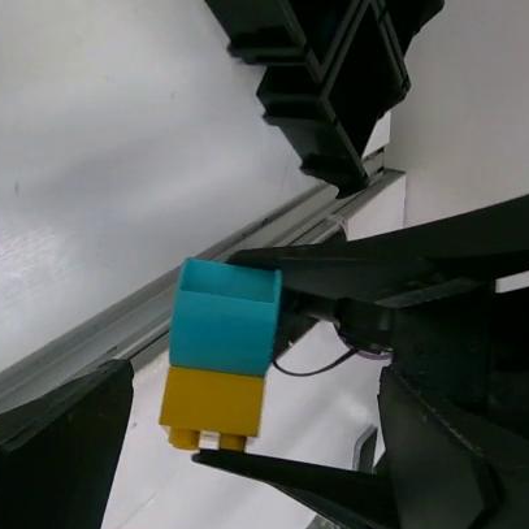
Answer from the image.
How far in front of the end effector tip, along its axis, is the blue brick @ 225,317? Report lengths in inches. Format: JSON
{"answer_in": 0.7}
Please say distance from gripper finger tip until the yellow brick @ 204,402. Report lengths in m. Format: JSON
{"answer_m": 0.022}
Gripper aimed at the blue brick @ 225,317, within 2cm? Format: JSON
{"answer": true}
